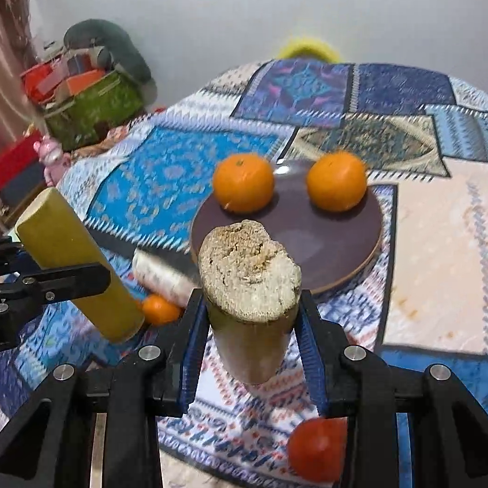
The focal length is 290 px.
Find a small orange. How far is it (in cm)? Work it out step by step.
Location: (242, 179)
Edges: (212, 183), (274, 183)
Size in pixels = 274 - 212 = 62 px
Physical size ≈ 6.5 cm
Depth = focal length × physical size / size in pixels = 290 × 6.5 / 62 = 30.4 cm
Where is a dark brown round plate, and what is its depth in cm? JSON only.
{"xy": [331, 247], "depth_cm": 26.7}
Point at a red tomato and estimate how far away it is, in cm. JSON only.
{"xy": [318, 441], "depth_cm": 13.1}
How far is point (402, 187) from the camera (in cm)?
30.7
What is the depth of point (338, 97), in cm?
50.8
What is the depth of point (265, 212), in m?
0.32
